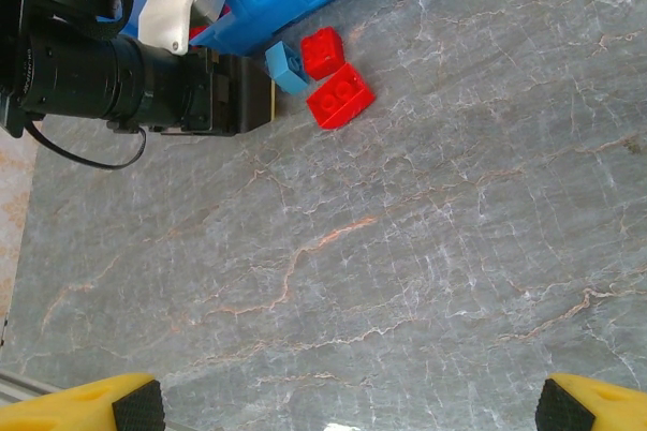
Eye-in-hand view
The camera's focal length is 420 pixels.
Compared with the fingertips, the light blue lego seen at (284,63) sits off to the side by 5.4 centimeters to the left.
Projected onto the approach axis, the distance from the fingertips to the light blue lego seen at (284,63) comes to 31.8 centimeters.
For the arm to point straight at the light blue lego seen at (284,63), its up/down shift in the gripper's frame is 4.7 centimeters up.
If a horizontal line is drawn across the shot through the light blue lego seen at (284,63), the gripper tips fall below it.
